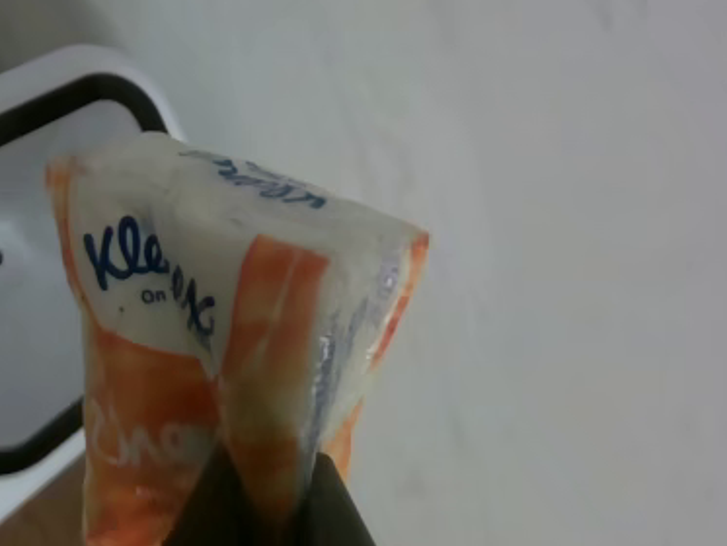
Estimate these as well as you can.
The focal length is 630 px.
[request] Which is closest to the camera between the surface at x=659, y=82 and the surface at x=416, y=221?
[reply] surface at x=659, y=82
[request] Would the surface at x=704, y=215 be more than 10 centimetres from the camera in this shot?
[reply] yes
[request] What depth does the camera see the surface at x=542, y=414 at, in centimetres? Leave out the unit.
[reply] 23.5
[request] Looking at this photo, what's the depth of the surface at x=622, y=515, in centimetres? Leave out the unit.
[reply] 25.2
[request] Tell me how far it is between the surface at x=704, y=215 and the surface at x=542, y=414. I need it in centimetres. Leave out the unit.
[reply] 8.9
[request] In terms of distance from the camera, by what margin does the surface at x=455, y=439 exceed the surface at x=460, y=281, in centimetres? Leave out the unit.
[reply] 4.1
